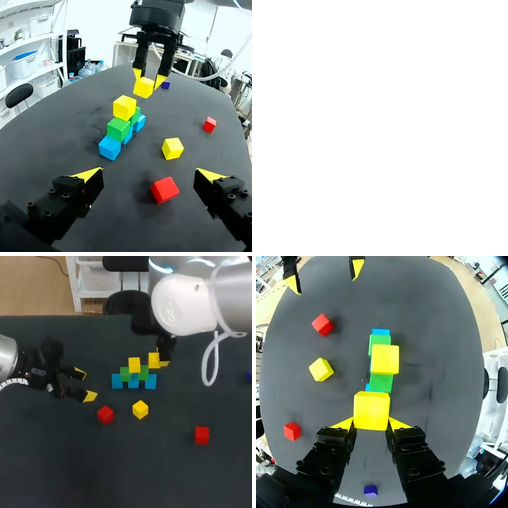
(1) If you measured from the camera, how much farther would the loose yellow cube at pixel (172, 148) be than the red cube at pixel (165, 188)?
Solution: 5.8 cm
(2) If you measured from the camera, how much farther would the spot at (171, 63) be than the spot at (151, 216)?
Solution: 4.9 cm
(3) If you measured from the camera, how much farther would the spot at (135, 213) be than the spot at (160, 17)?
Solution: 4.4 cm
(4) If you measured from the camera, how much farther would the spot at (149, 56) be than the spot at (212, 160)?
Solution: 271.2 cm
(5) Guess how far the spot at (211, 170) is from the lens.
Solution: 21.2 cm
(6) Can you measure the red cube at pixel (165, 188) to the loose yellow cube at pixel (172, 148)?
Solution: 8.3 cm
